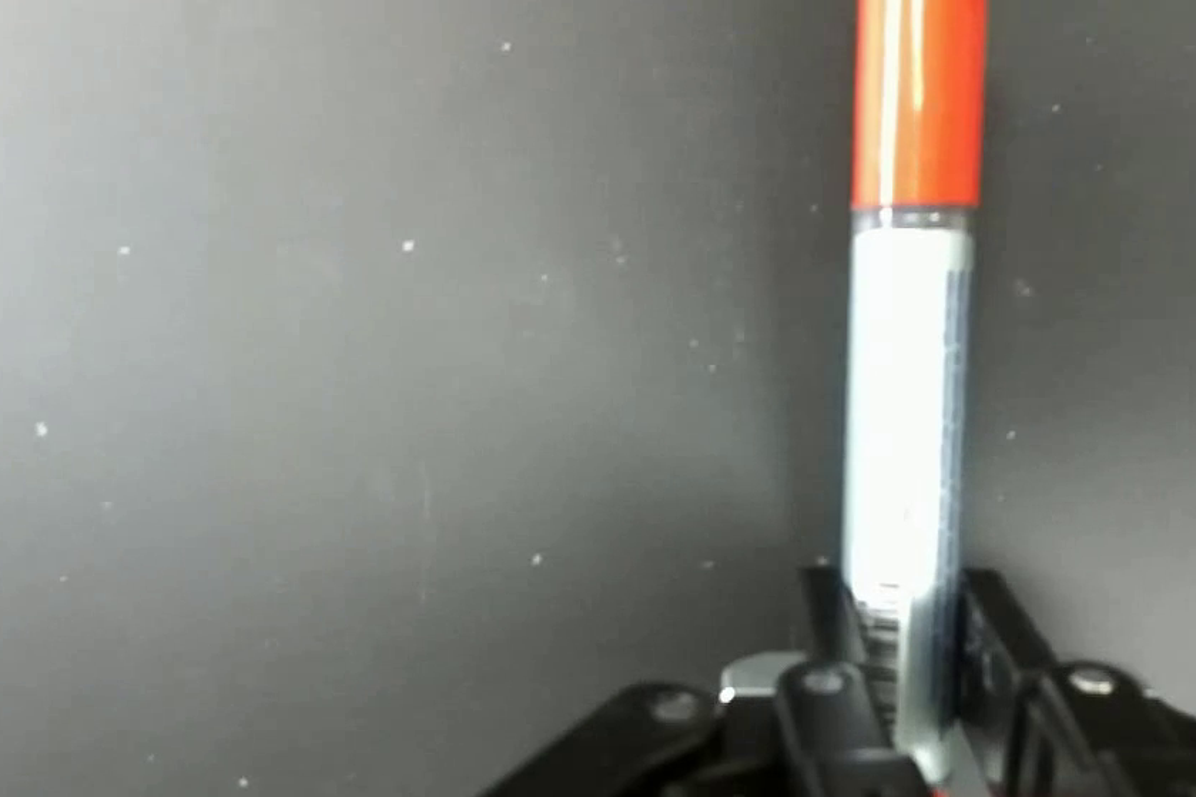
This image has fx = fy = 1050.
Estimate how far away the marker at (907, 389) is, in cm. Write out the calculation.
True size ~ 1.7 cm
Opposite edges: (849, 387), (963, 391)
Size in the image = sqrt((963 - 849)**2 + (391 - 387)**2) = 114 px
Distance from the camera = focal length * true size / size in the image = 1050 * 1.7 / 114 = 15.7 cm
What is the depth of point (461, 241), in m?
0.177
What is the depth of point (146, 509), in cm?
18.0
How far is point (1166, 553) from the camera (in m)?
0.184
